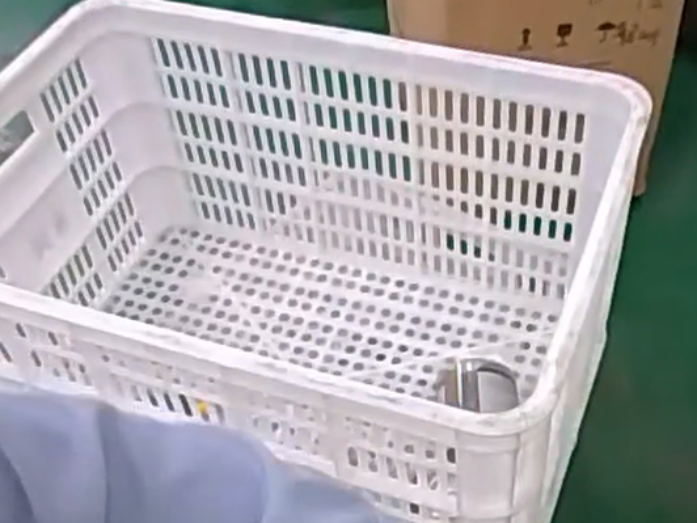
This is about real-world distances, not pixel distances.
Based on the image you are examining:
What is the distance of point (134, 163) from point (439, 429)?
0.63m

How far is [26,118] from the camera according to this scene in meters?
0.97

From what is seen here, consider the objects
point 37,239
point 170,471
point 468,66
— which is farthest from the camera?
point 37,239

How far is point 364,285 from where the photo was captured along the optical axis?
1.13 meters

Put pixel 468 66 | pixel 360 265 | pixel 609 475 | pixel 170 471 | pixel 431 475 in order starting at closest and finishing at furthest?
pixel 170 471 < pixel 431 475 < pixel 468 66 < pixel 360 265 < pixel 609 475

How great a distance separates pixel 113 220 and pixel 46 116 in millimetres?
167

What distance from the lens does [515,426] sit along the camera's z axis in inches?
23.80

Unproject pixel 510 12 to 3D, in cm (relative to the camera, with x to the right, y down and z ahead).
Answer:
(23.6, -35.9, 138.4)

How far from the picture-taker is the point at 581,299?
679mm

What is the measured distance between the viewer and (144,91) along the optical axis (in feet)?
3.54

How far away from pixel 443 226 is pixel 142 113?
36.5 centimetres

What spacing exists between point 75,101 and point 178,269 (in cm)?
24.7

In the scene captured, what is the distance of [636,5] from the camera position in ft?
4.38

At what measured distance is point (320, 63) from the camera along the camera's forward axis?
967mm

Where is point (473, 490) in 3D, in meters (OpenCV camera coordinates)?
(0.093, 0.171, 0.681)

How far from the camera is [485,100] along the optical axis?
0.92 meters

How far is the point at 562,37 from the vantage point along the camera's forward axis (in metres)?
1.39

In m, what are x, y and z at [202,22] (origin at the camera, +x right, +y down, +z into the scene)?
(-0.148, -0.242, 0.991)

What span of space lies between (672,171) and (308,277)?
1.00 meters

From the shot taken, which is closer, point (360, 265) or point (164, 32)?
point (164, 32)

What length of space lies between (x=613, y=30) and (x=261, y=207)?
0.60 m

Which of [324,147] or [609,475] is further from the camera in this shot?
[609,475]

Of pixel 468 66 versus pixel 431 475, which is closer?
pixel 431 475
